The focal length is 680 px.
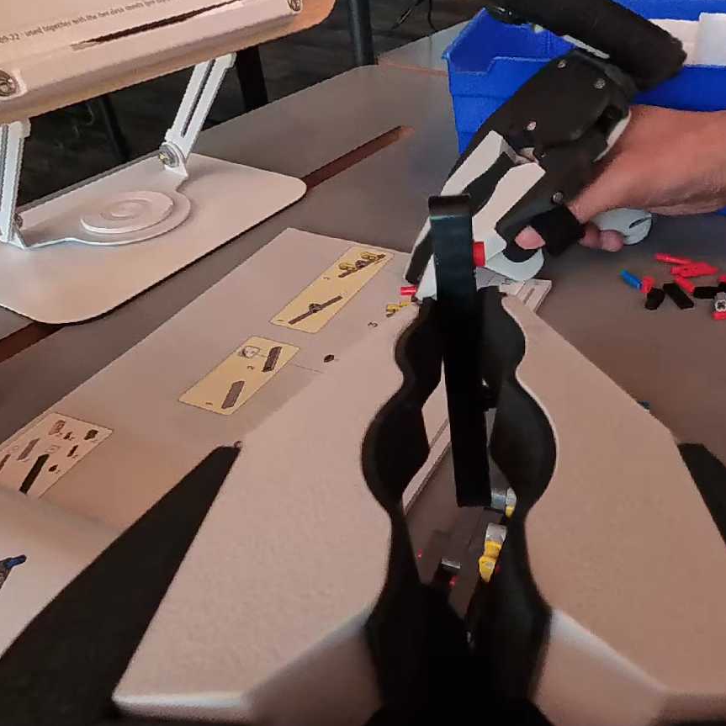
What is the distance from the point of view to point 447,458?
1.004 feet

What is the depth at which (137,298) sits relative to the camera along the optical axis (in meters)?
0.445

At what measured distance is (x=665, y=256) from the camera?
0.411 m

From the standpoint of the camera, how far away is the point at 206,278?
18.00 inches

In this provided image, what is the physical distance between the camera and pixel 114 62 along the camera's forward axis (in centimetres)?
36.9

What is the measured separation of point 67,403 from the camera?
0.364 meters

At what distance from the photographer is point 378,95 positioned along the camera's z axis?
0.731m

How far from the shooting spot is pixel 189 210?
0.525 metres

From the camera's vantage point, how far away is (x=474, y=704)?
0.679 ft
